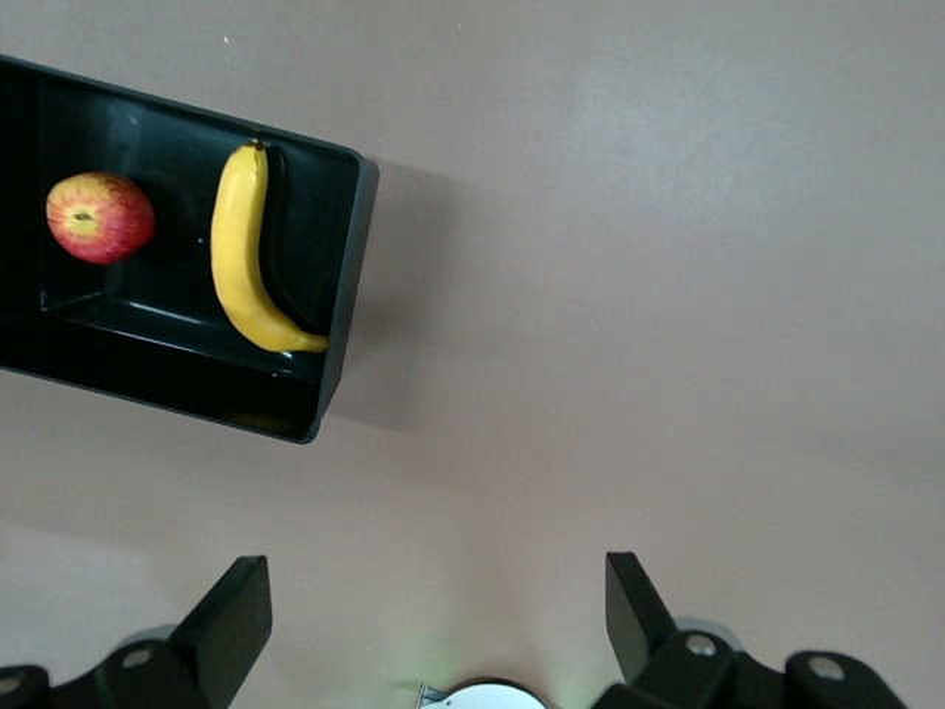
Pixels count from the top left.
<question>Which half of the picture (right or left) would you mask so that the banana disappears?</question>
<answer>left</answer>
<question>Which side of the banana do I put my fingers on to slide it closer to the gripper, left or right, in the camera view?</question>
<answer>left</answer>
